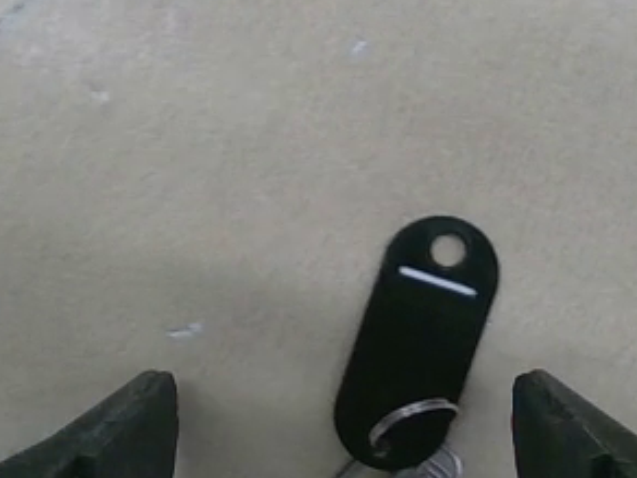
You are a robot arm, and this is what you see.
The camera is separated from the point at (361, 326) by 6 inches.
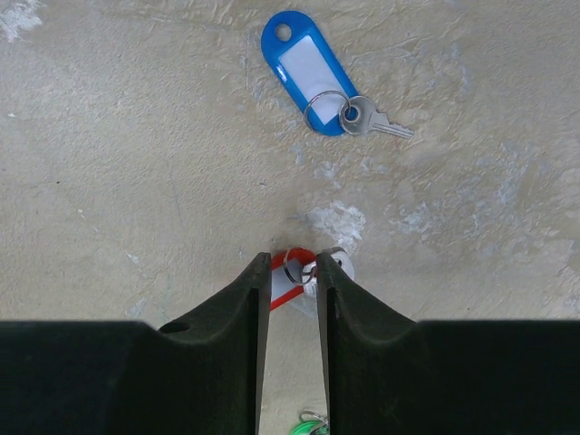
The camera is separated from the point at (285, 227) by 6 inches.
